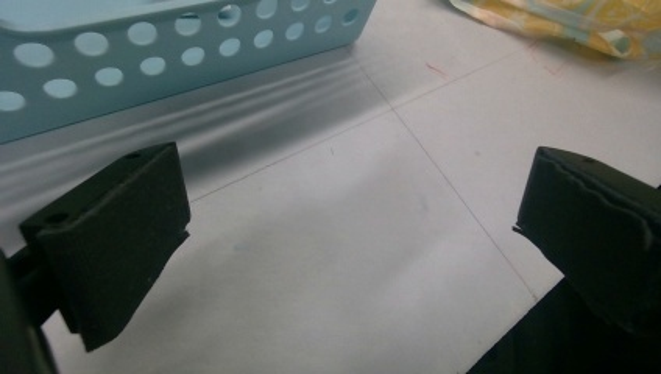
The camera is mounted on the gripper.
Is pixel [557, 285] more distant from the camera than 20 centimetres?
no
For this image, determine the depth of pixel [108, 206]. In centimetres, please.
~6.0 centimetres
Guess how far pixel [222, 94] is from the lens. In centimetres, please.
~15.2 centimetres
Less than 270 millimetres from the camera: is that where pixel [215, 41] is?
yes
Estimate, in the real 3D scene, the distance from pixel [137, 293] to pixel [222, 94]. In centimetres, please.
~10.6 centimetres
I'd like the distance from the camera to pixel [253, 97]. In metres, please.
~0.155 metres
